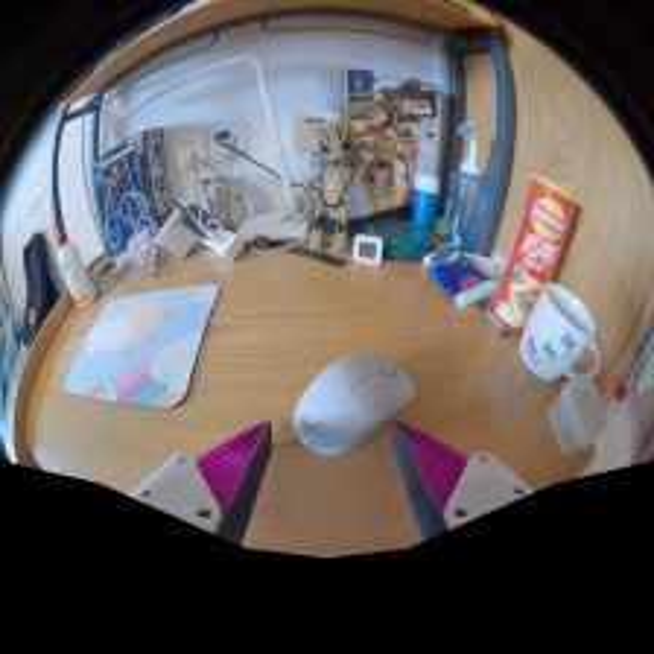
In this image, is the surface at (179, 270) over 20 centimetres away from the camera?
yes
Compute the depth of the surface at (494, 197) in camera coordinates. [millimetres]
It's 315 millimetres away.
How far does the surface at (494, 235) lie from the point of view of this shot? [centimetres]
36.7 centimetres from the camera.
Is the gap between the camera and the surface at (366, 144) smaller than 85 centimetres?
yes
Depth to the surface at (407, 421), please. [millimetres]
I'd say 205 millimetres.
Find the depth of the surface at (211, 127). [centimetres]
Maybe 37.3 centimetres.
